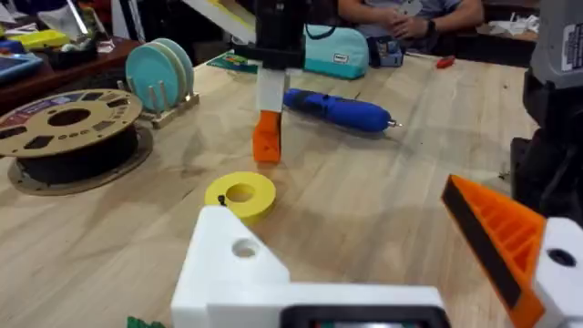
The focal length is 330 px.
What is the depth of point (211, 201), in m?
0.407
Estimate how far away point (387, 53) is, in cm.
80.7
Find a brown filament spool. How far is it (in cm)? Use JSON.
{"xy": [67, 128], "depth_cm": 45.6}
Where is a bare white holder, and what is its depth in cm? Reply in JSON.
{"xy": [239, 264], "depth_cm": 12.4}
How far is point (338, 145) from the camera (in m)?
0.534
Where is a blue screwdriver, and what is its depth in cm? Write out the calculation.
Pixel: (337, 108)
Edge pixels: (335, 123), (340, 97)
Apparent size = √((340 - 335)² + (123 - 97)²) = 26 px
Real size ≈ 4.5 cm
Distance from the camera = focal length × real size / apparent size = 330 × 4.5 / 26 = 57.1 cm
